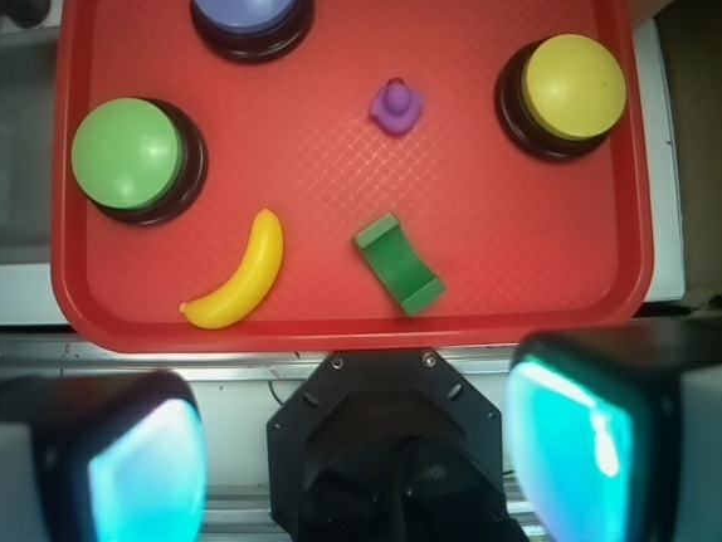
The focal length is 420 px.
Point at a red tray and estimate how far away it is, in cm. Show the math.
Location: (342, 304)
Edges: (54, 145), (643, 145)
Apparent size = 643 - 54 = 589 px
Real size ≈ 40.4 cm
Depth = focal length * real size / apparent size = 420 * 40.4 / 589 = 28.8 cm
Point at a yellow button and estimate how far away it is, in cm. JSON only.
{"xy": [572, 87], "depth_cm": 25.6}
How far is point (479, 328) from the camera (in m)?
0.28
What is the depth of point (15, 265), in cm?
28.0
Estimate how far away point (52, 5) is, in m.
0.29
